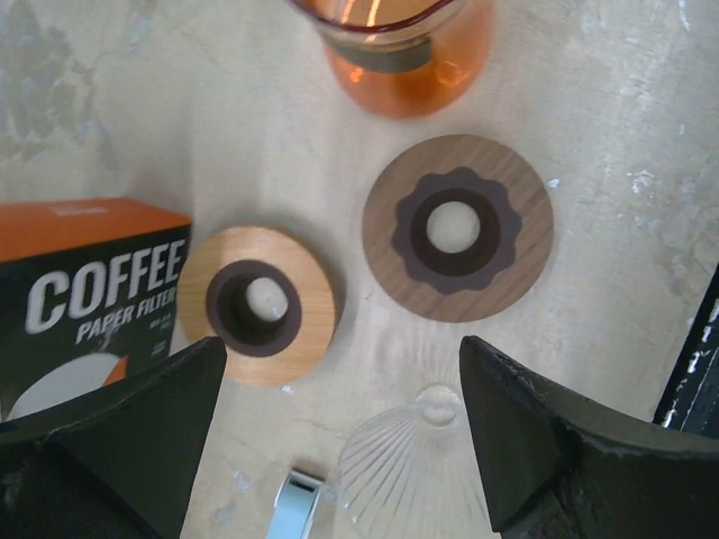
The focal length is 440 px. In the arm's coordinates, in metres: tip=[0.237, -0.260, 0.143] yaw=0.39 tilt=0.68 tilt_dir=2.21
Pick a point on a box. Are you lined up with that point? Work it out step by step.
Box: at (91, 268)
Going straight down, the gripper lands at: (383, 287)
Gap right in the image ≈ -0.129 m
Gap up in the image ≈ 0.016 m
Image right, in the arm's axes = (cos(yaw), sin(yaw)) = (cos(0.39), sin(0.39)) = (0.925, 0.380)
Image up, in the arm's axes = (-sin(yaw), cos(yaw)) = (-0.380, 0.925)
Move = gap right × image right + gap up × image up = -0.129 × (0.925, 0.380) + 0.016 × (-0.380, 0.925) = (-0.125, -0.034) m
Target = tip + move = (0.237, -0.260) + (-0.125, -0.034) = (0.112, -0.294) m
Distance to move = √((-0.125)² + (-0.034)²) = 0.130 m
Lined up (within 0.02 m)? 0.130 ≥ 0.02, so no
